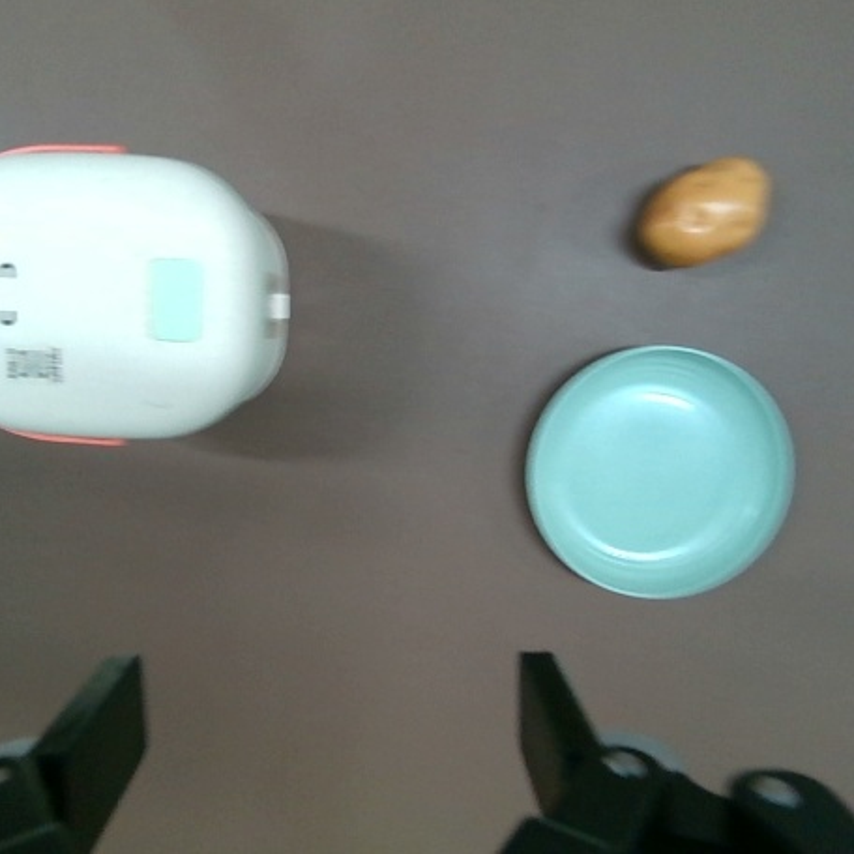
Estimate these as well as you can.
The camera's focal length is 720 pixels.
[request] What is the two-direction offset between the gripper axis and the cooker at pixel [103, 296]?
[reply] 144 mm left and 82 mm up
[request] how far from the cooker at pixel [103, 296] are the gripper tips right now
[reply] 300 mm
